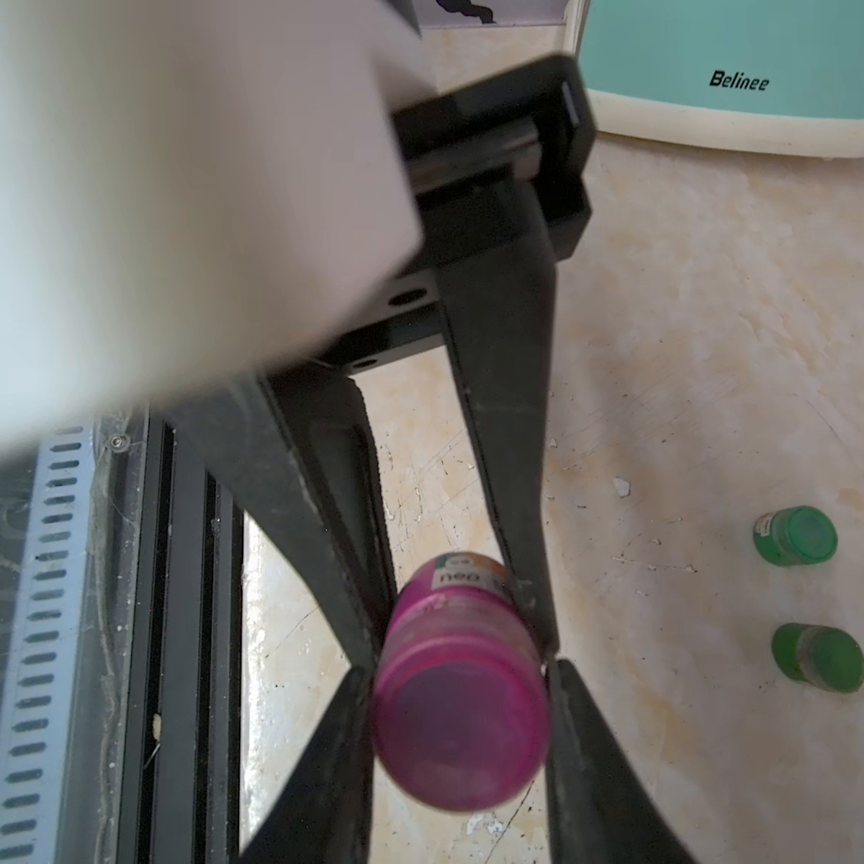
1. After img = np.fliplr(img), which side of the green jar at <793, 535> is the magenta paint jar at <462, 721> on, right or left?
right
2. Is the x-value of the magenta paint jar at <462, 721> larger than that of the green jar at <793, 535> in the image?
no
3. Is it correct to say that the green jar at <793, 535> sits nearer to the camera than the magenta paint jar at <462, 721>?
no
